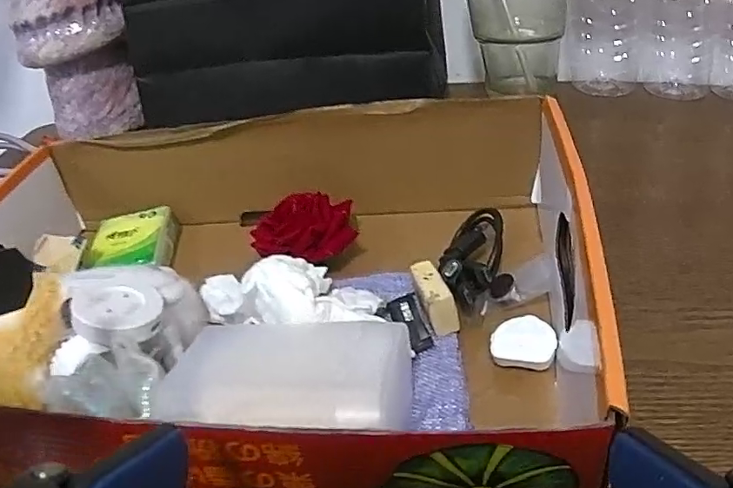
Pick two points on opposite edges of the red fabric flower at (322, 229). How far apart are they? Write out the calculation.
Real span ~ 5.2 cm
Endpoints: (261, 220), (356, 234)
Apparent span = sqrt((356 - 261)**2 + (234 - 220)**2) = 96 px
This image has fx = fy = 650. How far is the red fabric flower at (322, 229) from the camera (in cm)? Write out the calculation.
Distance = focal length * real span / apparent span = 650 * 5.2 / 96 = 35.2 cm
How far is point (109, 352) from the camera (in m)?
0.229
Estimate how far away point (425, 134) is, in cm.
35.5
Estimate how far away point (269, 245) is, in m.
0.333
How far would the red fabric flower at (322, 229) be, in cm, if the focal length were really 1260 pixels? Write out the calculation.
Distance = focal length * real span / apparent span = 1260 * 5.2 / 96 = 68.2 cm
